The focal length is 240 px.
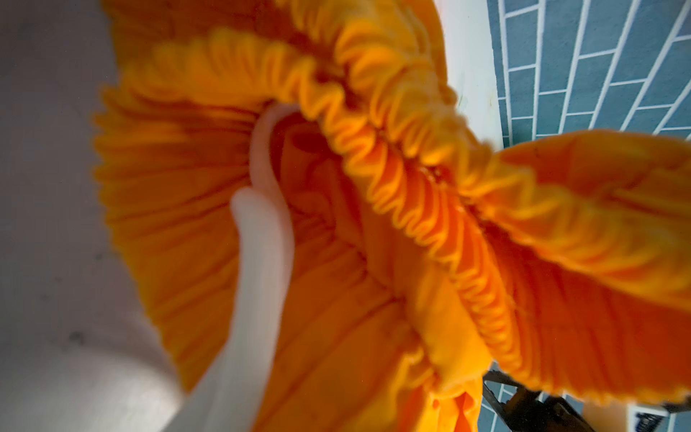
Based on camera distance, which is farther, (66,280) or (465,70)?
(465,70)

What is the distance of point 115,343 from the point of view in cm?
7.5

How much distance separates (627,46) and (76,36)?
0.532 m

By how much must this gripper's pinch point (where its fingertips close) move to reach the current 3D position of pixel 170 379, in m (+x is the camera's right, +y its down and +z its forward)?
(-0.061, -0.001, -0.005)

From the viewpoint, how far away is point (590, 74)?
0.358m

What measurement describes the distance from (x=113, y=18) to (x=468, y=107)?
34.2 centimetres

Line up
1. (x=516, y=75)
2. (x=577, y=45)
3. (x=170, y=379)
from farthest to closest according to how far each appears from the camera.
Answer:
(x=516, y=75) → (x=577, y=45) → (x=170, y=379)

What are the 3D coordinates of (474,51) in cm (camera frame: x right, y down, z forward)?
(16.1, -19.8, 28.3)

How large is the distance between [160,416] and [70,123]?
0.093 m

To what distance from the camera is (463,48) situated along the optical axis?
10.01 inches

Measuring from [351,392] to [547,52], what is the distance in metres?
0.495

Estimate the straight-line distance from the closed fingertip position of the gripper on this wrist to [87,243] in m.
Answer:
0.088

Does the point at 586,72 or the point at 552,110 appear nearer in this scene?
the point at 586,72

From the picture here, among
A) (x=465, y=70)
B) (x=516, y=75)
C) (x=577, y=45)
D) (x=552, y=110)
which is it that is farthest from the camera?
(x=552, y=110)

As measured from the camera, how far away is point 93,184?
0.214 feet

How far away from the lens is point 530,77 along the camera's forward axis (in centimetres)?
39.2

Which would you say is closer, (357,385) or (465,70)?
(357,385)

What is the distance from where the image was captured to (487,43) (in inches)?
12.21

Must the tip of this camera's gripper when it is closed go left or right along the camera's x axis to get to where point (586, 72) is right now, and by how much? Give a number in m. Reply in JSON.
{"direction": "right", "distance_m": 0.369}

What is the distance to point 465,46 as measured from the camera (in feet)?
0.845

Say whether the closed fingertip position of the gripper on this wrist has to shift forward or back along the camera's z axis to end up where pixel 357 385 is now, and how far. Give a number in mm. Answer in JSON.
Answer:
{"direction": "back", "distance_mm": 26}

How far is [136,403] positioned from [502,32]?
50.7 centimetres

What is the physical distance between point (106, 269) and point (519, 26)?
48.4cm

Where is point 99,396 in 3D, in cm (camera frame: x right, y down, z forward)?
(-7.4, 4.7, 7.5)

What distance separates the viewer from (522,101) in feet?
1.453

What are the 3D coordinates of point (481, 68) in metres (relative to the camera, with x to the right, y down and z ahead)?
(0.186, -0.199, 0.313)

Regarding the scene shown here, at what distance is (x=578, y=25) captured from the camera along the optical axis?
303 millimetres
